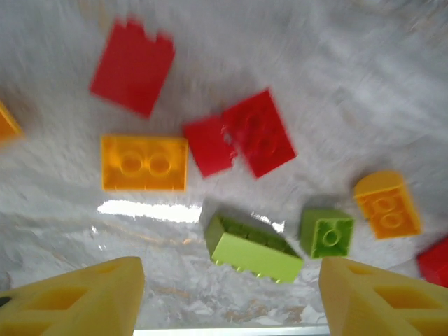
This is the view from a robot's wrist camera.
Prompt: In the image, is the lime green lego seen at (257, 251) up or down from the orange lego seen at (383, 197)?
Response: down

Prompt: Seen from the wrist camera, is moving the lime green lego seen at (257, 251) toward the orange lego seen at (383, 197) a move to the right or to the left?
Response: right

